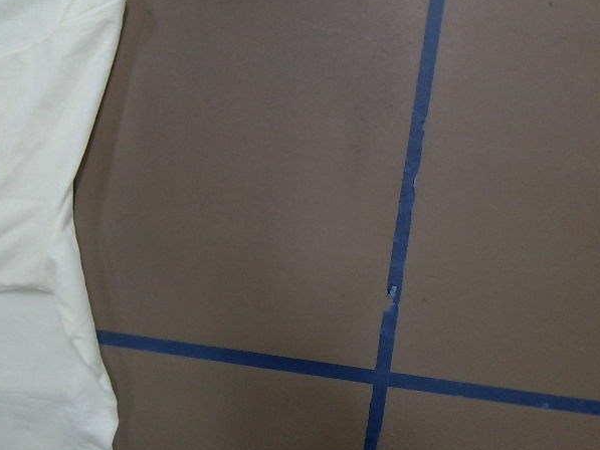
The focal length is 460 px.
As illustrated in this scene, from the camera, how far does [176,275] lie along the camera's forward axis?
0.32 meters

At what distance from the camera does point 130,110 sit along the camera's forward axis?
0.32 meters

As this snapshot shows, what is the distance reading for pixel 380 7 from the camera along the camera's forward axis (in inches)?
12.34

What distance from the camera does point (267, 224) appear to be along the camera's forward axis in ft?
1.04

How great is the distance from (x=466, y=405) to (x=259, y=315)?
0.501 feet

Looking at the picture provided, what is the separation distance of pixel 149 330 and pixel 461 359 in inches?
8.44

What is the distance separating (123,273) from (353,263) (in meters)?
0.16

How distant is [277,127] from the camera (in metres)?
0.32

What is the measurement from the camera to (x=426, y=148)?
1.031ft

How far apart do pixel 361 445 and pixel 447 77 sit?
0.842ft

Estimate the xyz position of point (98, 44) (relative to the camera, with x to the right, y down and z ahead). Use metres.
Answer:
(-0.139, -0.125, 0.319)

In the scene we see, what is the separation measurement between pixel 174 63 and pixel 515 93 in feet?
0.76

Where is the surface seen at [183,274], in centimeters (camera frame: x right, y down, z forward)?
(-8.0, 3.4, 32.1)

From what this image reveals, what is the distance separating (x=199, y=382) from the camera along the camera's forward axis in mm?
321

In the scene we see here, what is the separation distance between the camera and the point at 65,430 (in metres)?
0.32

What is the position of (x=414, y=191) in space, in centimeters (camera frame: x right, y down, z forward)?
(7.8, -2.3, 31.5)

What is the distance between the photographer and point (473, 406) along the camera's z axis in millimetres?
316

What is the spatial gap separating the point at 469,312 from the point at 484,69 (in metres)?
0.16
